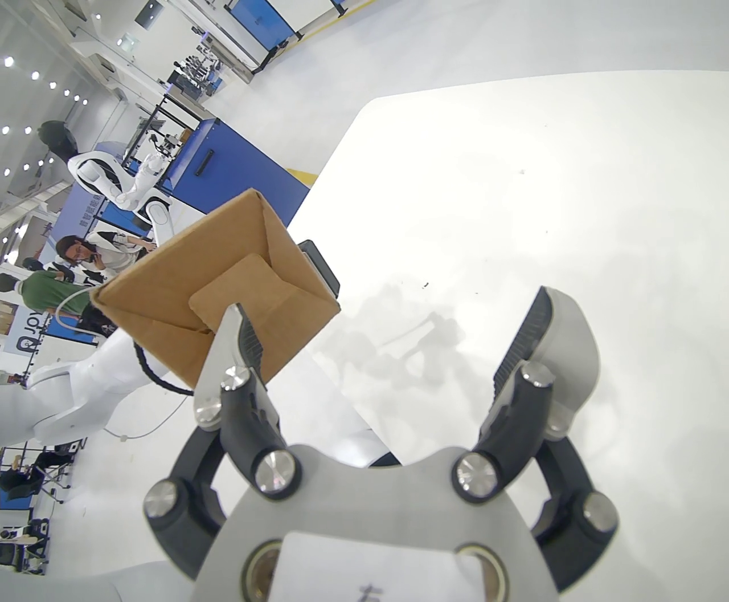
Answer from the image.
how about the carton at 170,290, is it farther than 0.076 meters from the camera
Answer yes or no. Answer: Yes
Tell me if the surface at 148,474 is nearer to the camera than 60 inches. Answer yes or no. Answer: No
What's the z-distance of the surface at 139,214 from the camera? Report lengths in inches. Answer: Roughly 77.9 inches
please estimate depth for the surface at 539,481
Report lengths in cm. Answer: Roughly 25.1 centimeters
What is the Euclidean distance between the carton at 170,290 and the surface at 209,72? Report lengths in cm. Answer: Roughly 738.2 centimeters
